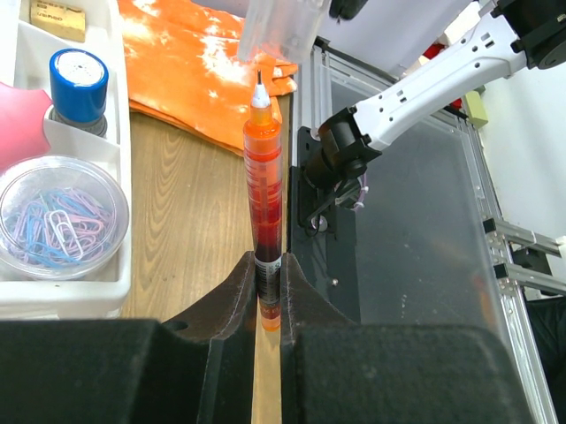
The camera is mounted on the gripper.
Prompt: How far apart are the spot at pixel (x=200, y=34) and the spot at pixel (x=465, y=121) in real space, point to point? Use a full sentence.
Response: As the crow flies, the spot at pixel (x=200, y=34) to the spot at pixel (x=465, y=121) is 76.2 cm.

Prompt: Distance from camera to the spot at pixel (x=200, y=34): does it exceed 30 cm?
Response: Yep

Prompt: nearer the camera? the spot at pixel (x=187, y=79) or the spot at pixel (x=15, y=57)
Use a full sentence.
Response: Between the spot at pixel (x=187, y=79) and the spot at pixel (x=15, y=57), the lens is nearest to the spot at pixel (x=15, y=57).

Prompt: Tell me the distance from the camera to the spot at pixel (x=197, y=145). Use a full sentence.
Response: The spot at pixel (x=197, y=145) is at a depth of 51.8 cm.

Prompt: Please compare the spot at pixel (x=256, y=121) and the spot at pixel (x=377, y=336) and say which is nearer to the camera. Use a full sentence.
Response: Of the spot at pixel (x=377, y=336) and the spot at pixel (x=256, y=121), the one nearer the lens is the spot at pixel (x=377, y=336).

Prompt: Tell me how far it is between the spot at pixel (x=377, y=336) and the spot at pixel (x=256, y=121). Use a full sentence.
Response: Taking depth into account, the spot at pixel (x=377, y=336) and the spot at pixel (x=256, y=121) are 6.1 cm apart.

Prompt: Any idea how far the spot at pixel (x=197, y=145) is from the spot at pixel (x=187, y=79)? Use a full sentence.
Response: Measured in 3D, the distance from the spot at pixel (x=197, y=145) to the spot at pixel (x=187, y=79) is 10.4 cm.

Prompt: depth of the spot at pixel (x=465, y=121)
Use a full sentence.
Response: From the lens, the spot at pixel (x=465, y=121) is about 96.3 cm away.

